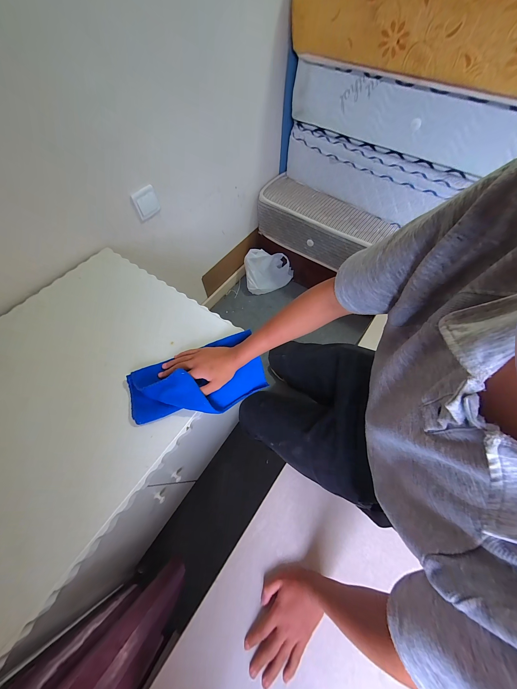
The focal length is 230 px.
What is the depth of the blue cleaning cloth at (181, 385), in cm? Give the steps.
Opposite edges: (130, 409), (261, 361)
True size ≈ 30.6 cm
Apparent size = √((261 − 130)² + (409 − 361)²) = 140 px
Depth = focal length × true size / apparent size = 230 × 30.6 / 140 = 50.3 cm
